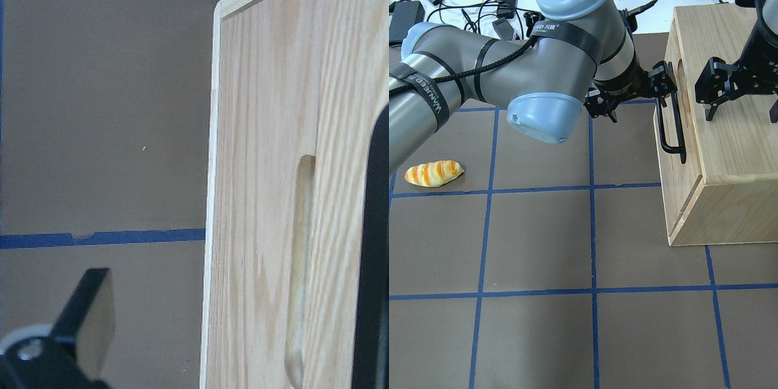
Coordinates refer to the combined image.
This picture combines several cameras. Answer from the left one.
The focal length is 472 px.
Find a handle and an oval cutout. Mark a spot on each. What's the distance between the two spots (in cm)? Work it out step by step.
Handle: at (387, 261), depth ~ 13.2 cm
Oval cutout: at (298, 269), depth ~ 24.5 cm
Difference across the image ~ 2.7 cm
Depth difference = 24.5 - 13.2 = 11.3 cm
Distance = sqrt(difference across the image**2 + depth difference**2) = sqrt(2.7**2 + 11.3**2) = 11.6 cm
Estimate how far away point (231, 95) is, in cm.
33.8
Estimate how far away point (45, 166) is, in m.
0.342
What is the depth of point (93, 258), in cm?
36.1
